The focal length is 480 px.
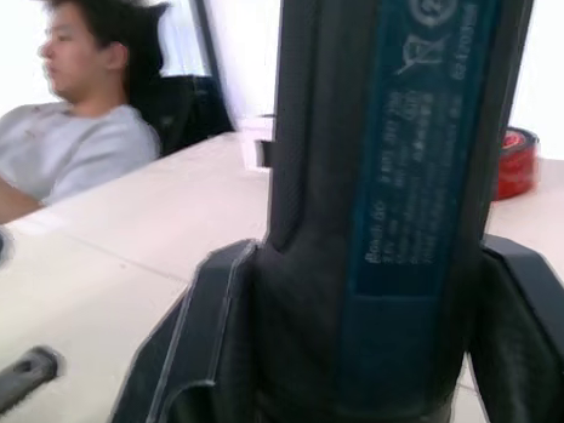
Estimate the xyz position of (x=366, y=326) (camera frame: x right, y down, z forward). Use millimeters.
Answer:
(12, 16, 67)

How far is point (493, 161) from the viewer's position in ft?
0.205

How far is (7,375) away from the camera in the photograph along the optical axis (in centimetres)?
17.4

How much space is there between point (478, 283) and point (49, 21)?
1125 millimetres

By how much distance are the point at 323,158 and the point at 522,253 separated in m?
0.036

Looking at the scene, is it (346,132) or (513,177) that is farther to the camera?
(513,177)

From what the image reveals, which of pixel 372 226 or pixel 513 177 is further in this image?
pixel 513 177

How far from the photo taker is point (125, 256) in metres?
0.479

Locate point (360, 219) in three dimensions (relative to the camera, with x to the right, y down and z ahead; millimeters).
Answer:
(10, 1, 62)

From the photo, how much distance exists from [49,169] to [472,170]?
99.0 cm

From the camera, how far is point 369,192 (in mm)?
61

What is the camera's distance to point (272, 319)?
0.241 feet

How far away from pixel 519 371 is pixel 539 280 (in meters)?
0.013

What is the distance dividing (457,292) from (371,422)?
0.081ft

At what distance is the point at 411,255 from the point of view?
0.063 metres

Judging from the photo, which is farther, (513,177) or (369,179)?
(513,177)

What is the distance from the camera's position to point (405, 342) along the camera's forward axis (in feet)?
0.223

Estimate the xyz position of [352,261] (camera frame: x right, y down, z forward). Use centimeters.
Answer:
(1.0, 0.7, 6.4)

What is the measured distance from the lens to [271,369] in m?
0.076

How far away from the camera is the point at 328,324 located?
6.8 cm

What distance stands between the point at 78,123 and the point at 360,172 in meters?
1.030
